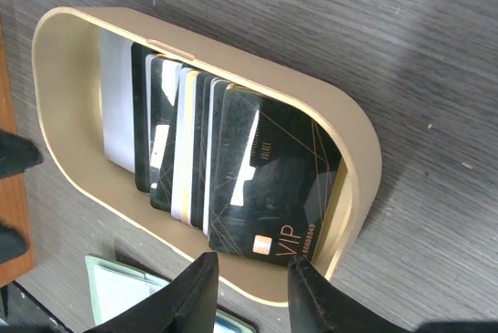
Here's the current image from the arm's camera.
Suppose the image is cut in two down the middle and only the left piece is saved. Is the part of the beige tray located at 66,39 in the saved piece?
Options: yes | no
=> yes
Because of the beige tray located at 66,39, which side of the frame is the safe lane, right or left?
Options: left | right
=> right
